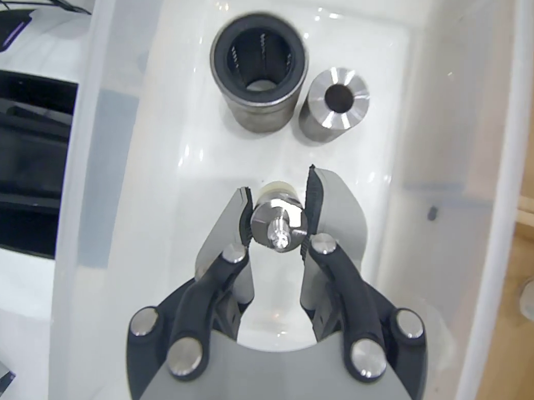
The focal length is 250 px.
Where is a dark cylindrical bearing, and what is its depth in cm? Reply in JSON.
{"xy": [259, 76], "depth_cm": 18.2}
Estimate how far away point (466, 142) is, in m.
0.131
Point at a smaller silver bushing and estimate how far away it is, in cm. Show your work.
Pixel: (335, 104)
Opposite edges: (316, 77), (347, 130)
Span in pixels = √((347 − 316)² + (130 − 77)²) = 61 px
Physical span ≈ 3.7 cm
Depth = focal length × physical span / span in pixels = 250 × 3.7 / 61 = 15.2 cm
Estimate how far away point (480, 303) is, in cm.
10.9
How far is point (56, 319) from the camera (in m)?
0.099
